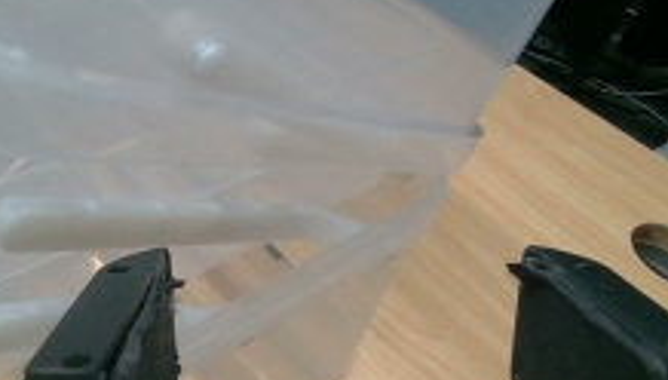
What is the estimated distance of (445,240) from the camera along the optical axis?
348 mm

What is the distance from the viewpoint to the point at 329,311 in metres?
0.220

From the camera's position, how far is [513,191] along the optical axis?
1.283ft

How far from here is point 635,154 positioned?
44.9 centimetres

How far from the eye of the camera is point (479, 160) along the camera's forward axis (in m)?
0.407

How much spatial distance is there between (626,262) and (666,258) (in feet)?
0.110

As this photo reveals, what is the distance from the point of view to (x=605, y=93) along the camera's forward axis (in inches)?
72.07

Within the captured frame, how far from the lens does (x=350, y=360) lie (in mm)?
265

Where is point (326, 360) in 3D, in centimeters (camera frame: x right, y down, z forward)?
(-0.3, 6.3, 24.4)

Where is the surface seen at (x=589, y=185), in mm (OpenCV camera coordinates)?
(152, -2, 411)

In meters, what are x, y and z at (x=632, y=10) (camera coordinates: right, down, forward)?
(0.790, -0.472, 1.871)

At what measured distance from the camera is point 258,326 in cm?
16.7

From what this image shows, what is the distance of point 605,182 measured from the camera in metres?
0.418

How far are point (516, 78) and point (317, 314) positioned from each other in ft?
1.078
